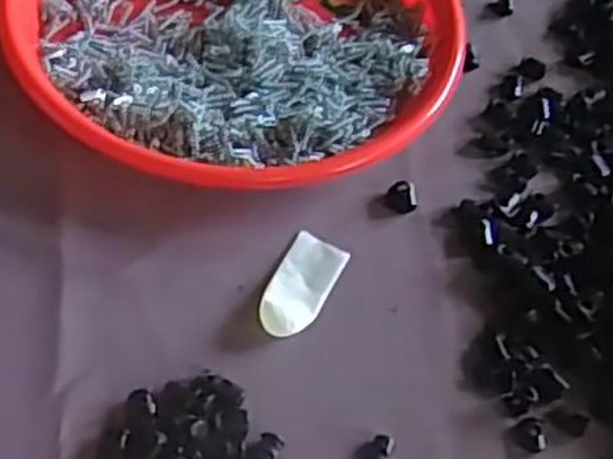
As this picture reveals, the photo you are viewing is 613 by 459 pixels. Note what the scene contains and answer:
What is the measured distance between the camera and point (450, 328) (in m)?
0.393

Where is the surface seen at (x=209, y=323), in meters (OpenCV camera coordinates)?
(-0.043, 0.041, 0.377)

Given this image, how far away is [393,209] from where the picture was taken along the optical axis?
1.389 feet

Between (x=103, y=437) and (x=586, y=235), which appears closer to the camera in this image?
(x=103, y=437)

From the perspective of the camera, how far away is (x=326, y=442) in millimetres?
352

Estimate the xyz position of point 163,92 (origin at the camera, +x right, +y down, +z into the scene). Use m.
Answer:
(-0.071, -0.068, 0.426)

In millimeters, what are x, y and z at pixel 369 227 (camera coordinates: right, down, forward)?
(30, -1, 416)

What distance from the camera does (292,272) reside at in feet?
1.293

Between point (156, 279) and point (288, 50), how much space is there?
0.489 ft

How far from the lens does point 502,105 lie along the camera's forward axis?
46.7 centimetres

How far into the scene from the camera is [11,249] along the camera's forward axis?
1.254 ft

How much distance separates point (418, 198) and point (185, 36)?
0.500 feet

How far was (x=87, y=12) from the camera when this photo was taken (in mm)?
465

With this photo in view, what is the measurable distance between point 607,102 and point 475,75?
7.0 cm

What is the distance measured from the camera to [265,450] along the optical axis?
34.2 cm

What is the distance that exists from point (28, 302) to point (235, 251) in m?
0.096

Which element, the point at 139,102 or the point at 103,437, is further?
the point at 139,102

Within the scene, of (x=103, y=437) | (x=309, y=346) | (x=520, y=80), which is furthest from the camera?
(x=520, y=80)

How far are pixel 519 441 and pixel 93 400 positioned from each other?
0.177 metres

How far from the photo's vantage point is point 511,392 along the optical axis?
0.374 m

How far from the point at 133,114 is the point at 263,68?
73 mm

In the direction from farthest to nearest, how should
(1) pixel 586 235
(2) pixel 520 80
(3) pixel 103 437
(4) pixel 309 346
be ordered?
(2) pixel 520 80 > (1) pixel 586 235 > (4) pixel 309 346 > (3) pixel 103 437

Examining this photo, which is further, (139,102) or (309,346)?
(139,102)
